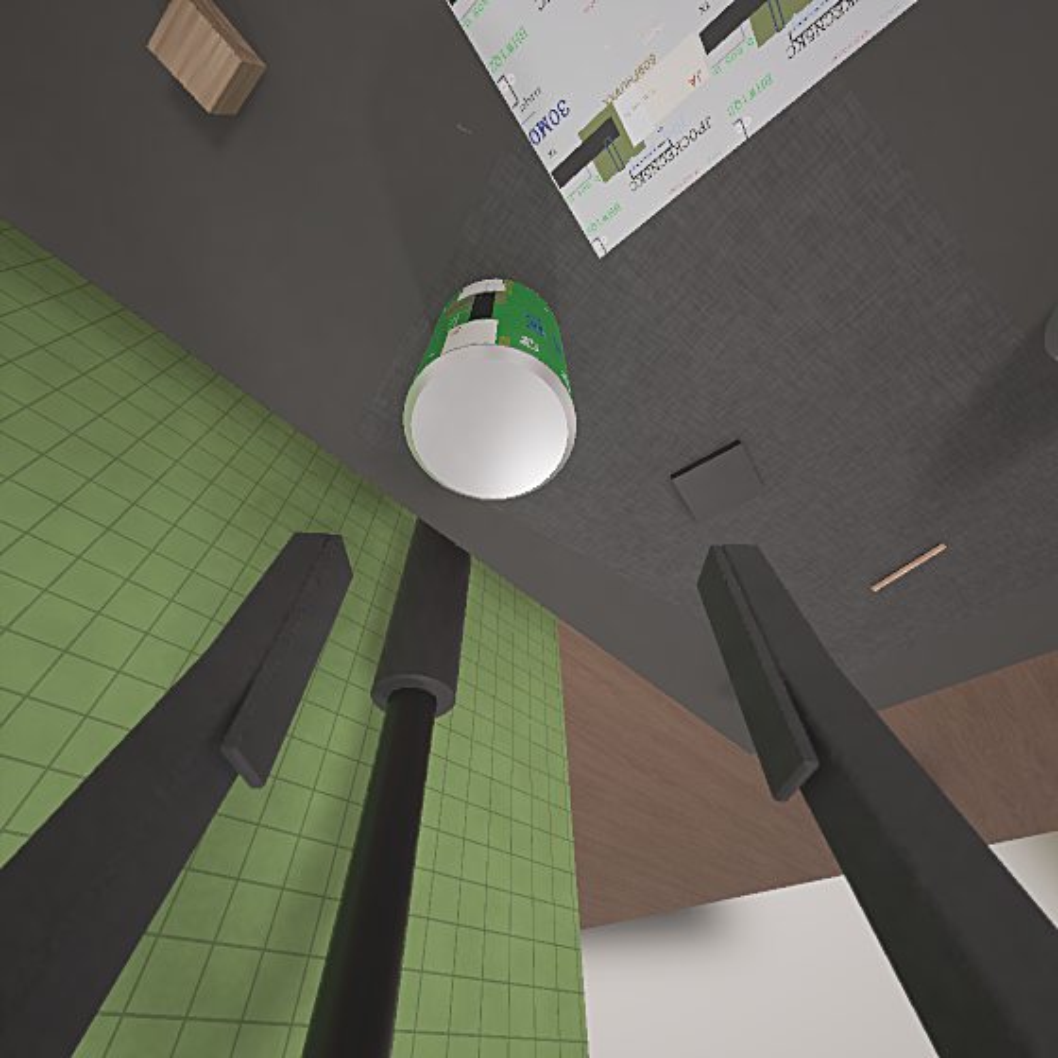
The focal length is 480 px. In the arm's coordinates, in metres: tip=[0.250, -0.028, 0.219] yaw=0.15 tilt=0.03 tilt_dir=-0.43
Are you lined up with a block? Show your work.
Block: pixel (206, 55)
Spot straight below the gripper: (522, 269)
Gap right in the picture: about -0.126 m
Gap up in the picture: about 0.078 m
Picture right, in the arm's axes = (cos(yaw), sin(yaw)) = (cos(0.15), sin(0.15)) = (0.989, 0.149)
Picture up, in the arm's axes = (-sin(yaw), cos(yaw)) = (-0.149, 0.989)
Move = gap right * picture right + gap up * picture up = -0.126 * (0.989, 0.149) + 0.078 * (-0.149, 0.989) = (-0.136, 0.058) m
New position = tip + move = (0.250, -0.028) + (-0.136, 0.058) = (0.114, 0.030) m
Distance to move = sqrt((-0.136)^2 + 0.058^2) = 0.148 m
Lined up (within 0.02 m)? 0.148 >= 0.02, so no
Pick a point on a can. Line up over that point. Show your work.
Can: pixel (492, 395)
Spot straight below the gripper: (522, 269)
Gap right in the picture: about -0.013 m
Gap up in the picture: about -0.023 m
Picture right, in the arm's axes = (cos(yaw), sin(yaw)) = (cos(0.15), sin(0.15)) = (0.989, 0.149)
Picture up, in the arm's axes = (-sin(yaw), cos(yaw)) = (-0.149, 0.989)
Move = gap right * picture right + gap up * picture up = -0.013 * (0.989, 0.149) + (-0.023) * (-0.149, 0.989) = (-0.009, -0.025) m
New position = tip + move = (0.250, -0.028) + (-0.009, -0.025) = (0.241, -0.053) m
Distance to move = sqrt((-0.009)^2 + (-0.025)^2) = 0.027 m
Lined up before the move (within 0.02 m)? 0.027 >= 0.02, so no
